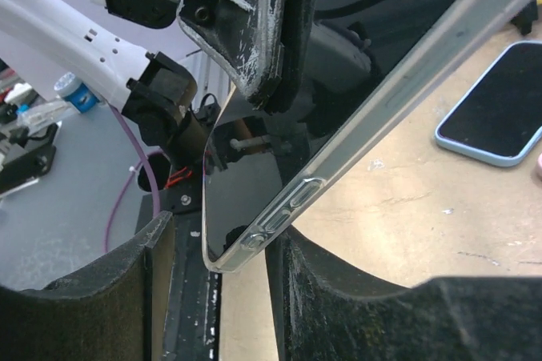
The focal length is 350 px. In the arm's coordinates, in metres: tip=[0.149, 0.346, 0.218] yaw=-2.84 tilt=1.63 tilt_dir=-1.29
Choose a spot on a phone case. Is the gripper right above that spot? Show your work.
Phone case: pixel (483, 8)
Where the gripper would land: (218, 217)
Offset right in the image ≈ 0.084 m
Offset up in the image ≈ -0.028 m, ignoring height (the point only appears above the landing spot because of the viewpoint)
Image right, in the arm's axes = (cos(yaw), sin(yaw)) = (cos(-2.84), sin(-2.84)) = (-0.955, -0.297)
Image up, in the arm's axes = (-sin(yaw), cos(yaw)) = (0.297, -0.955)
Move = offset right × image right + offset up × image up = 0.084 × (-0.955, -0.297) + (-0.028) × (0.297, -0.955) = (-0.089, 0.002) m
Target = tip + move = (0.149, 0.346) + (-0.089, 0.002) = (0.060, 0.348) m
Distance to move = √((-0.089)² + 0.002²) = 0.089 m
Lined up (within 0.02 m)? 0.089 ≥ 0.02, so no
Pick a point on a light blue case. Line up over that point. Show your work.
Light blue case: pixel (457, 147)
Where the gripper would land: (218, 217)
Offset right in the image ≈ 0.157 m
Offset up in the image ≈ 0.158 m
Image right, in the arm's axes = (cos(yaw), sin(yaw)) = (cos(-2.84), sin(-2.84)) = (-0.955, -0.297)
Image up, in the arm's axes = (-sin(yaw), cos(yaw)) = (0.297, -0.955)
Move = offset right × image right + offset up × image up = 0.157 × (-0.955, -0.297) + 0.158 × (0.297, -0.955) = (-0.103, -0.198) m
Target = tip + move = (0.149, 0.346) + (-0.103, -0.198) = (0.046, 0.148) m
Distance to move = √((-0.103)² + (-0.198)²) = 0.223 m
Already lined up (within 0.02 m)? 0.223 ≥ 0.02, so no
